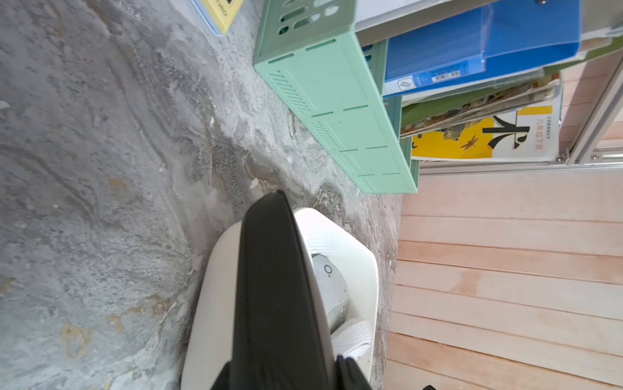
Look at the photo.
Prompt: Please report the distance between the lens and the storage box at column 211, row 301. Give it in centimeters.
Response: 16.7 centimeters

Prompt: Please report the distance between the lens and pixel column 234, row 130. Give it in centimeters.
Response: 22.1 centimeters

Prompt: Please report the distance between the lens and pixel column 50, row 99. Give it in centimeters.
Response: 11.8 centimeters

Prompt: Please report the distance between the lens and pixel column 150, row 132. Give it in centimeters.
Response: 15.9 centimeters

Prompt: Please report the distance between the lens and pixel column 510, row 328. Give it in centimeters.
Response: 66.7 centimeters

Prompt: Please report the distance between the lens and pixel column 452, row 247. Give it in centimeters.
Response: 77.0 centimeters

